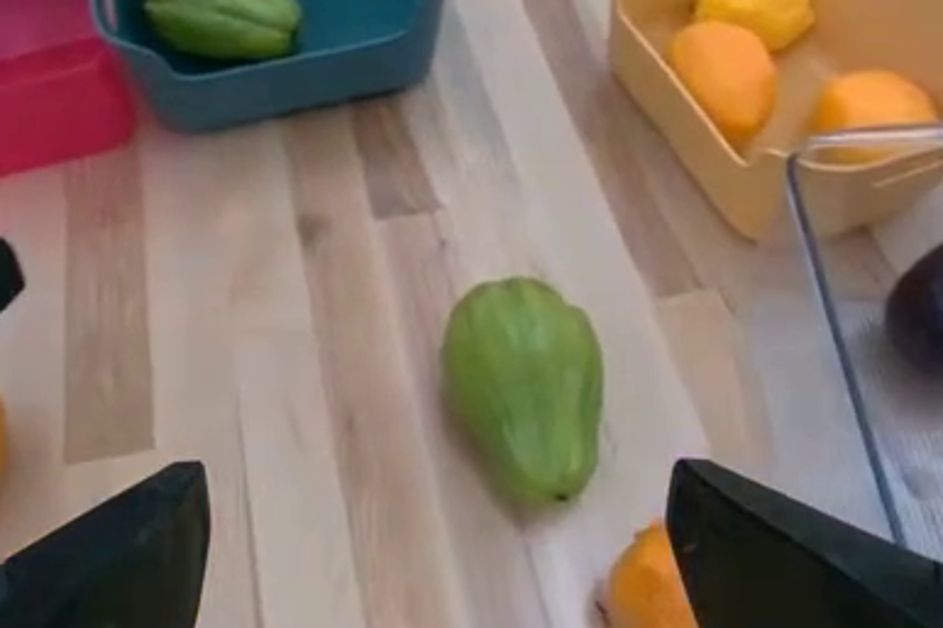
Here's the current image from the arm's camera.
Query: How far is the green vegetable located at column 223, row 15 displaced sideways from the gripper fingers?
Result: left 9.8 centimeters
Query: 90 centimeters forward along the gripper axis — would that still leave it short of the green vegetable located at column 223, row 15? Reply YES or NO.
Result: NO
